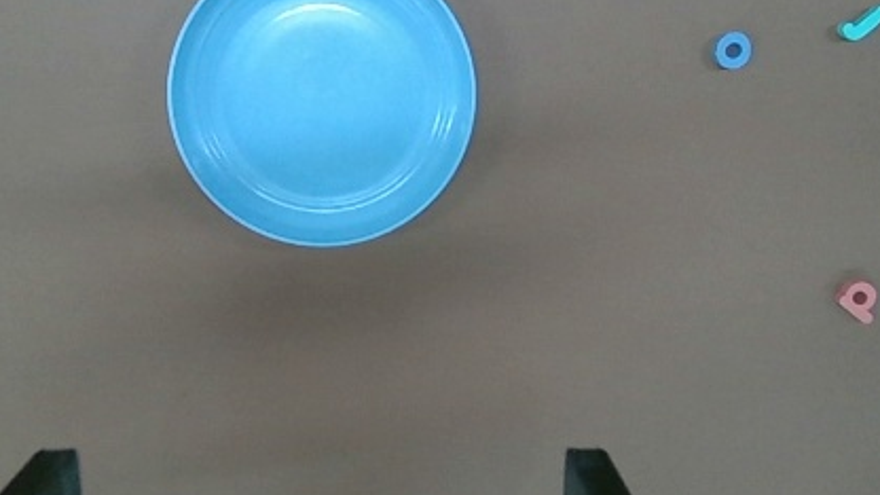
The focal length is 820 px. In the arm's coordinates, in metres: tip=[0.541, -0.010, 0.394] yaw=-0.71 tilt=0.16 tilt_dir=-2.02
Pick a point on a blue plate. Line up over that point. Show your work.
Blue plate: at (320, 75)
Spot straight below the gripper: (336, 110)
Offset right in the image ≈ -0.009 m
Offset up in the image ≈ 0.025 m
Image right, in the arm's axes = (cos(yaw), sin(yaw)) = (cos(-0.71), sin(-0.71)) = (0.758, -0.652)
Image up, in the arm's axes = (-sin(yaw), cos(yaw)) = (0.652, 0.758)
Move = offset right * image right + offset up * image up = -0.009 * (0.758, -0.652) + 0.025 * (0.652, 0.758) = (0.009, 0.025) m
Goal = tip + move = (0.541, -0.010) + (0.009, 0.025) = (0.550, 0.015) m
Length of the move = sqrt(0.009^2 + 0.025^2) = 0.027 m
Already lined up (within 0.02 m)? 0.027 >= 0.02, so no
